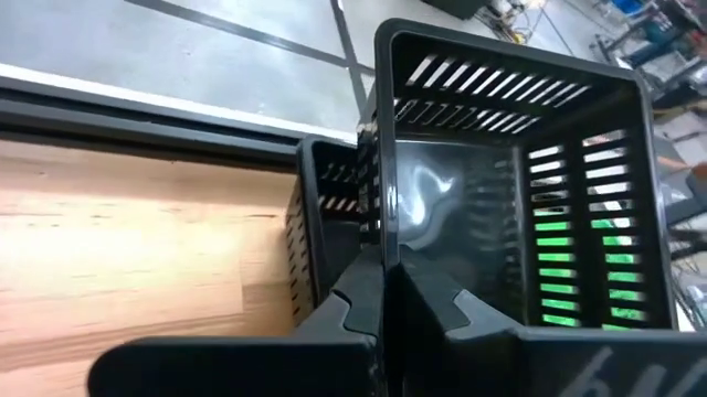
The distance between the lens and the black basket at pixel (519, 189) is 19 centimetres.
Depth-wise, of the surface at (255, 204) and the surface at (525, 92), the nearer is the surface at (525, 92).
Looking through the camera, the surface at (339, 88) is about 166 centimetres away.
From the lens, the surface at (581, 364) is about 4 centimetres away.
